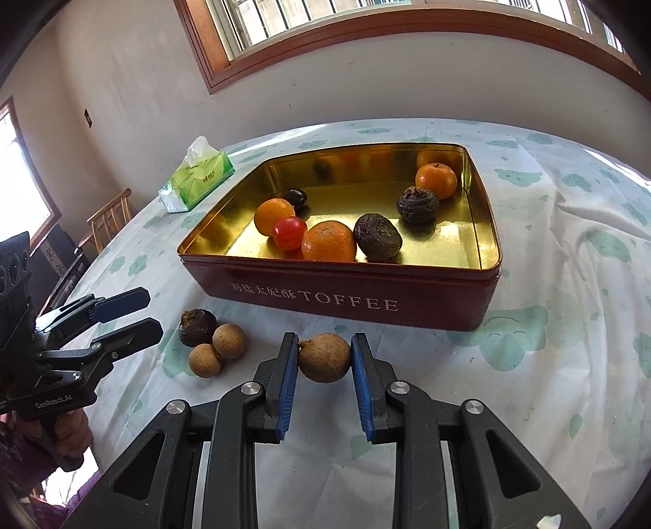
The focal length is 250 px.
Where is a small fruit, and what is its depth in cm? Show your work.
Location: (269, 212)
Opposite edges: (256, 228), (288, 201)
Size in pixels = sqrt((288 - 256)^2 + (228 - 201)^2) = 42 px
Physical size ≈ 3.9 cm
Distance from the camera = focal length * physical size / size in pixels = 250 * 3.9 / 42 = 23.2 cm
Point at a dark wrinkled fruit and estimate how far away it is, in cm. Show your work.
Location: (378, 237)
Opposite edges: (362, 215), (390, 257)
Size in pixels = sqrt((390 - 362)^2 + (257 - 215)^2) = 50 px
Physical size ≈ 3.7 cm
Distance from the camera = focal length * physical size / size in pixels = 250 * 3.7 / 50 = 18.5 cm
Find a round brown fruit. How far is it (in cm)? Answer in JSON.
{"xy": [324, 357], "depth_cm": 10.8}
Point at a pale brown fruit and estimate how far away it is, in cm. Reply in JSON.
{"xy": [204, 362], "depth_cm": 14.2}
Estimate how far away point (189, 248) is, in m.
0.20
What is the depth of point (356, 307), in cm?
14.7
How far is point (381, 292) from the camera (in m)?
0.13
